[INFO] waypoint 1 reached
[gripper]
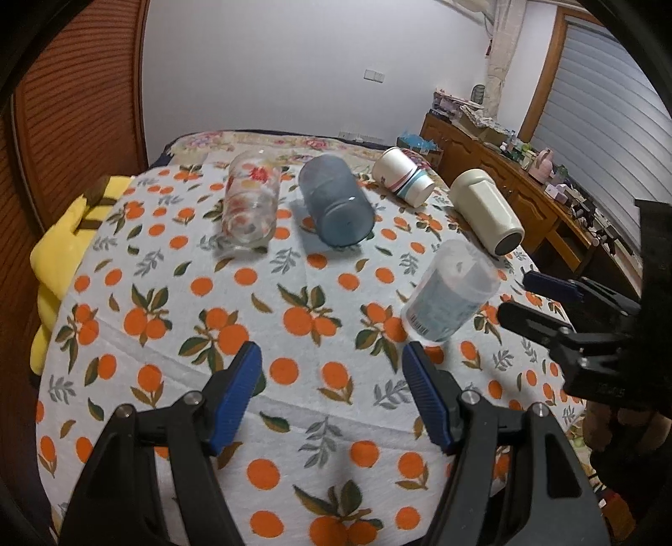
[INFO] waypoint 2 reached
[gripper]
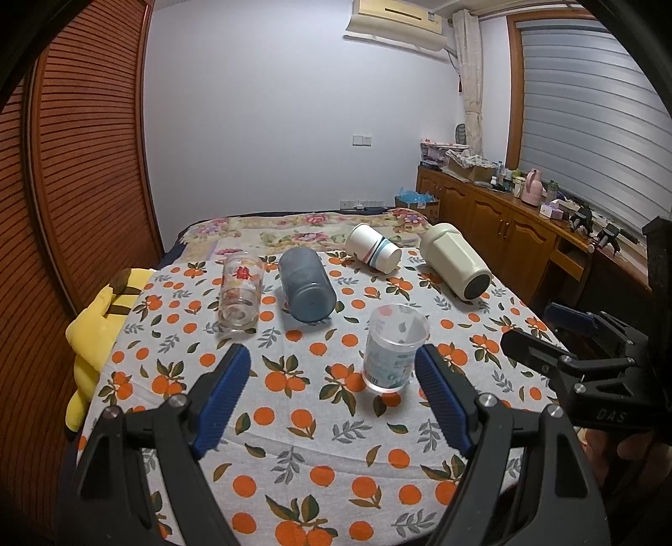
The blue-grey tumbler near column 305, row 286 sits 31.7cm from the camera.
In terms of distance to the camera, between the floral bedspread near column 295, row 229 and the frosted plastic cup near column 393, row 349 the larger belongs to the floral bedspread.
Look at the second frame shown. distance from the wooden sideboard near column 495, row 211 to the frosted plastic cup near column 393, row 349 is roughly 164.5cm
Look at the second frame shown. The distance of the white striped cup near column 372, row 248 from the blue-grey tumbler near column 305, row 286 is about 16.9cm.
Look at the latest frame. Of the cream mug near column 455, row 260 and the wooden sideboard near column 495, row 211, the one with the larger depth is the wooden sideboard.
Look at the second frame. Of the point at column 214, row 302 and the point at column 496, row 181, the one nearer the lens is the point at column 214, row 302.
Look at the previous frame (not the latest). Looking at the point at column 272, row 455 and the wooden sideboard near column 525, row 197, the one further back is the wooden sideboard near column 525, row 197.
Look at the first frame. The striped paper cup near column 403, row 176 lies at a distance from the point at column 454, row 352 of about 26.1cm.
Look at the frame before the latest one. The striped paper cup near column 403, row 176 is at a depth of 35.5cm.
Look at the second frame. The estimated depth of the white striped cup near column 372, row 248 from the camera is 43.8cm.
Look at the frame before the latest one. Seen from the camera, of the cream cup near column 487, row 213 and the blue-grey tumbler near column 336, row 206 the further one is the cream cup.
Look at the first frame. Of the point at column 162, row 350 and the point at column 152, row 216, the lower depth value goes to the point at column 162, row 350.
